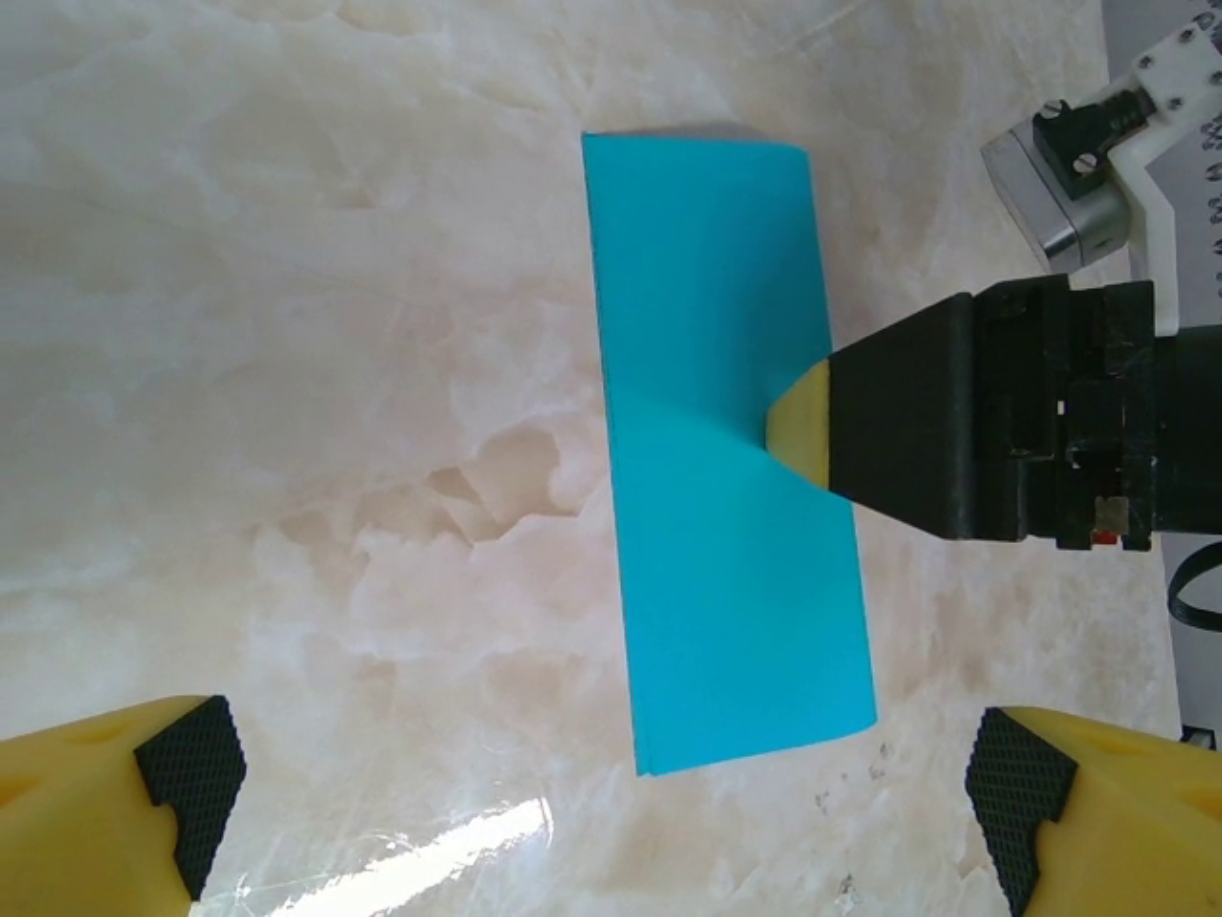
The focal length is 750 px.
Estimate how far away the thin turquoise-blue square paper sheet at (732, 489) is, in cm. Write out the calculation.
Physical span ≈ 20.9 cm
Edges: (701, 139), (757, 754)
Span in the image = sqrt((757 - 701)^2 + (754 - 139)^2) = 618 px
Depth = focal length * physical span / span in the image = 750 * 20.9 / 618 = 25.4 cm
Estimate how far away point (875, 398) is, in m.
0.193
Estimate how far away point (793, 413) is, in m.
0.223
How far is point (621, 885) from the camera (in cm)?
21.2
